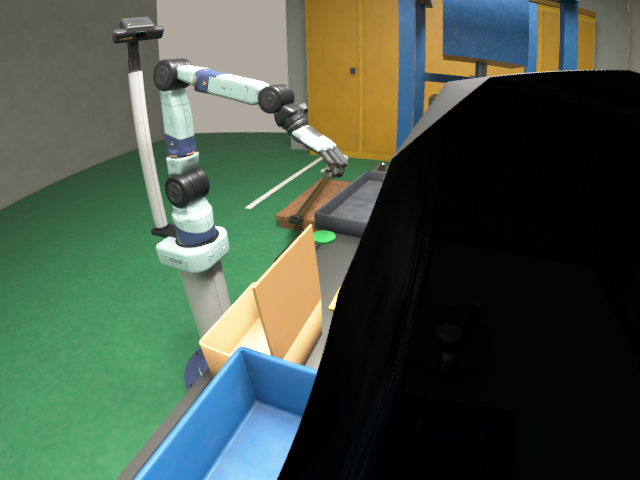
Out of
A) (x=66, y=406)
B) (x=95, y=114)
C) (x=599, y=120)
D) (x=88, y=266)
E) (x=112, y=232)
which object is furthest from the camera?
(x=95, y=114)

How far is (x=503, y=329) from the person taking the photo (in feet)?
1.896

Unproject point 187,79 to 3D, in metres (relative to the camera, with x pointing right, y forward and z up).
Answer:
(-0.377, 0.796, 0.457)

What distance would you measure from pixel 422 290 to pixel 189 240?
764 mm

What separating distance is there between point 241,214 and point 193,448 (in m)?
3.032

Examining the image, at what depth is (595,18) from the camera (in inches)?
109.30

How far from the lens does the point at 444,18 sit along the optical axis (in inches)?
49.33

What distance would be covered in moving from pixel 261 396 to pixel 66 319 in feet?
7.200

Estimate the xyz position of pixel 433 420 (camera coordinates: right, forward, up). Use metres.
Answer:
(0.137, 0.335, -0.218)

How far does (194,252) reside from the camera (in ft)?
3.373

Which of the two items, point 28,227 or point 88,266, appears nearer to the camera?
point 88,266

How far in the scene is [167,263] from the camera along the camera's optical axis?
1086 mm

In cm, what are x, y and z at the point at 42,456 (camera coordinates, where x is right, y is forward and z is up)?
(-132.7, 89.5, -103.5)

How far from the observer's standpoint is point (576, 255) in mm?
762

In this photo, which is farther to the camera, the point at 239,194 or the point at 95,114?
the point at 95,114

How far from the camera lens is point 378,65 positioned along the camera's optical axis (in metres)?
4.252

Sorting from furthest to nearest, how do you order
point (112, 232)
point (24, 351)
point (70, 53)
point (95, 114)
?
point (95, 114), point (70, 53), point (112, 232), point (24, 351)

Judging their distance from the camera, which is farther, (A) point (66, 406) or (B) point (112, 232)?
(B) point (112, 232)

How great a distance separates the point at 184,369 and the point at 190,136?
3.932 ft

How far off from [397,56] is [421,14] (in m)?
2.695

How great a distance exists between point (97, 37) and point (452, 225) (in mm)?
8289

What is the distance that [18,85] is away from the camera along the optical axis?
3.817m

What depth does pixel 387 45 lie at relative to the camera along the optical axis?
405.8 centimetres
